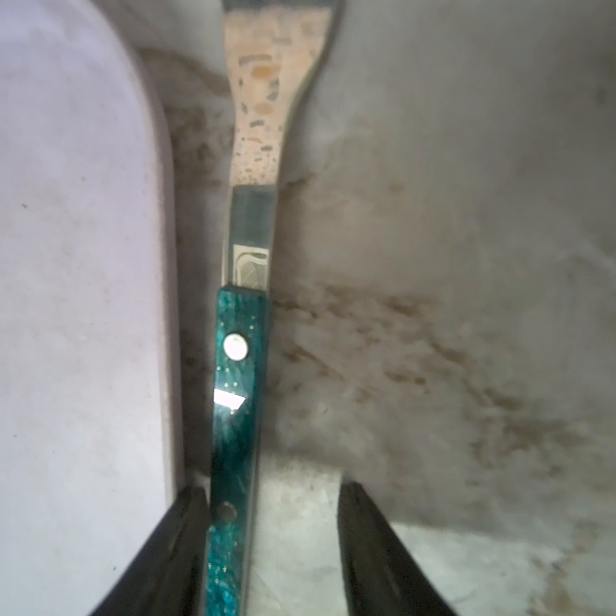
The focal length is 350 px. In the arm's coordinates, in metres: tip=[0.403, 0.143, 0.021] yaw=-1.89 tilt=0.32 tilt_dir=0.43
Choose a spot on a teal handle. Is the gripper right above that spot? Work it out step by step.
Teal handle: pixel (238, 406)
Spot straight below the gripper: (280, 489)
Error right in the image ≈ -0.010 m
Error up in the image ≈ 0.027 m
Image right, in the arm's axes = (cos(yaw), sin(yaw)) = (cos(-1.89), sin(-1.89)) = (-0.314, -0.949)
Image up, in the arm's axes = (-sin(yaw), cos(yaw)) = (0.949, -0.314)
Move = error right * image right + error up * image up = -0.010 * (-0.314, -0.949) + 0.027 * (0.949, -0.314) = (0.029, 0.001) m
Target = tip + move = (0.403, 0.143) + (0.029, 0.001) = (0.432, 0.144) m
Length of the move = sqrt(0.029^2 + 0.001^2) = 0.029 m
Lined up (within 0.02 m)? 0.029 >= 0.02, so no
